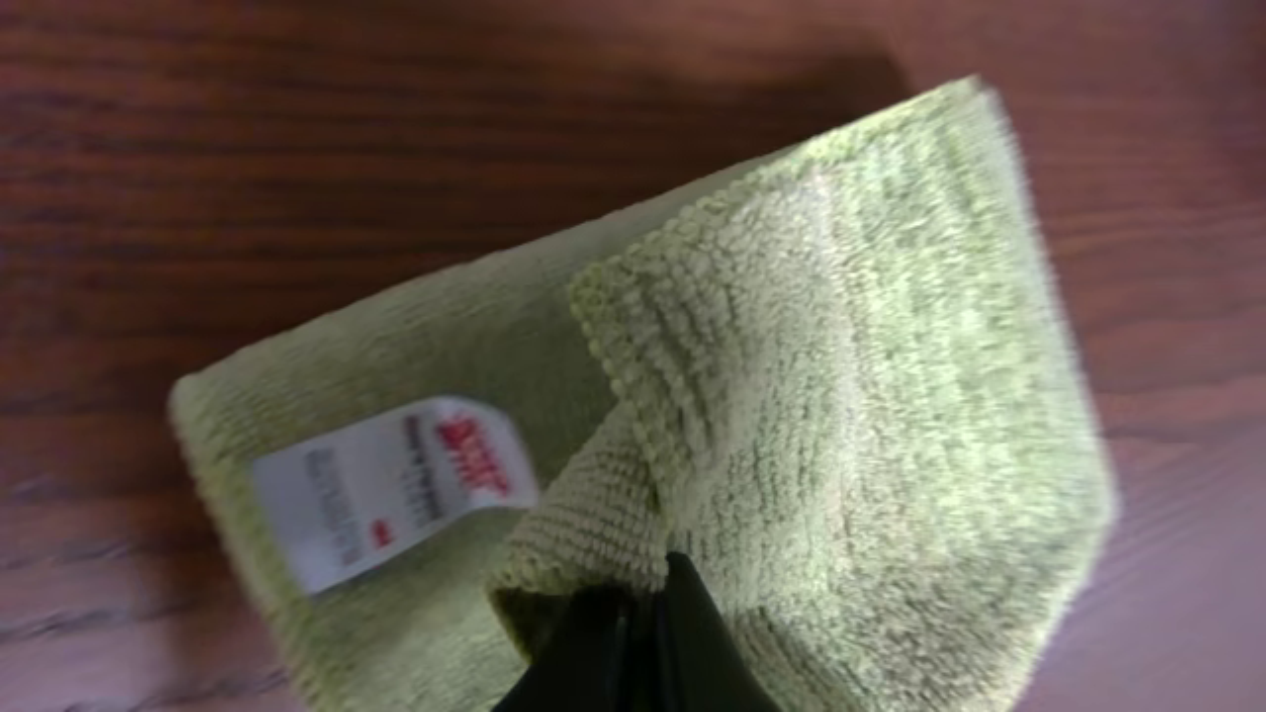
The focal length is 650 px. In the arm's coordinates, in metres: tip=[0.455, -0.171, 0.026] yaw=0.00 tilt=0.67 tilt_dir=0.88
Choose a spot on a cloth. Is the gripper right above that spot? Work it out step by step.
Cloth: pixel (772, 356)
Where the gripper would land: (554, 536)
Error right in the image ~ 0.028 m
Error up in the image ~ 0.034 m
Image right, in the arm's axes = (cos(yaw), sin(yaw)) = (cos(0.00), sin(0.00)) = (1.000, 0.000)
Image up, in the arm's axes = (-sin(yaw), cos(yaw)) = (0.000, 1.000)
Move = error right * image right + error up * image up = 0.028 * (1.000, 0.000) + 0.034 * (0.000, 1.000) = (0.028, 0.034) m
New position = tip + move = (0.455, -0.171) + (0.028, 0.034) = (0.483, -0.137) m
Length of the move = sqrt(0.028**2 + 0.034**2) = 0.044 m
Lined up (within 0.02 m)? 0.044 >= 0.02, so no
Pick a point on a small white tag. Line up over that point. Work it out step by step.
Small white tag: pixel (376, 483)
Where the gripper would land: (554, 536)
Error right in the image ~ -0.035 m
Error up in the image ~ 0.016 m
Image right, in the arm's axes = (cos(yaw), sin(yaw)) = (cos(0.00), sin(0.00)) = (1.000, 0.000)
Image up, in the arm's axes = (-sin(yaw), cos(yaw)) = (0.000, 1.000)
Move = error right * image right + error up * image up = -0.035 * (1.000, 0.000) + 0.016 * (0.000, 1.000) = (-0.035, 0.016) m
New position = tip + move = (0.455, -0.171) + (-0.035, 0.016) = (0.420, -0.155) m
Length of the move = sqrt((-0.035)**2 + 0.016**2) = 0.038 m
Lined up before moving (within 0.02 m)? 0.038 >= 0.02, so no
